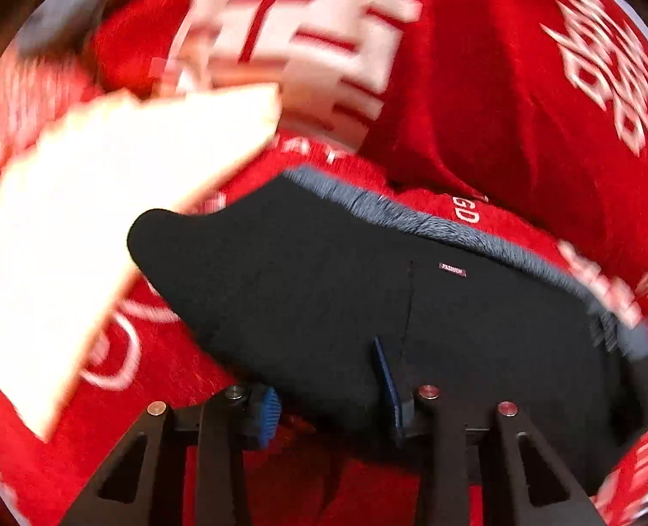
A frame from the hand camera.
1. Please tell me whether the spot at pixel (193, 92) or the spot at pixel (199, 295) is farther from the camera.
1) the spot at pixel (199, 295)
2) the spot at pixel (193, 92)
2
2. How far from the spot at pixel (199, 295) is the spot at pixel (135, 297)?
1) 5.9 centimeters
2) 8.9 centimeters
1
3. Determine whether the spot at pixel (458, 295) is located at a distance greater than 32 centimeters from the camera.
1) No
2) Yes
1
